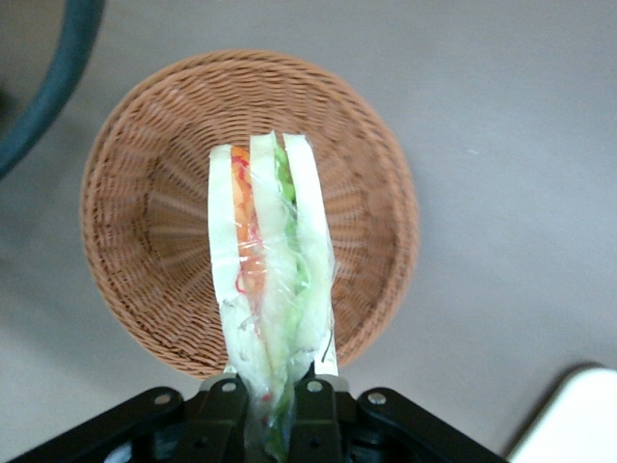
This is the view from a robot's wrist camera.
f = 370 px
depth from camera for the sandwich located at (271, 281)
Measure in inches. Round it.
Roughly 5 in
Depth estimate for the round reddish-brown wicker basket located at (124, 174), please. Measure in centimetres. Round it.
Roughly 34 cm
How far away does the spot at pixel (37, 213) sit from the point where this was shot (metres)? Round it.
Roughly 0.39 m
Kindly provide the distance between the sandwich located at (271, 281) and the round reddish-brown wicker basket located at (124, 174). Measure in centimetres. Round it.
Roughly 26 cm
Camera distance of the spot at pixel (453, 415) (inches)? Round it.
Roughly 15 in
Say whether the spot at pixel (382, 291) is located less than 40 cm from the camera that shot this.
Yes
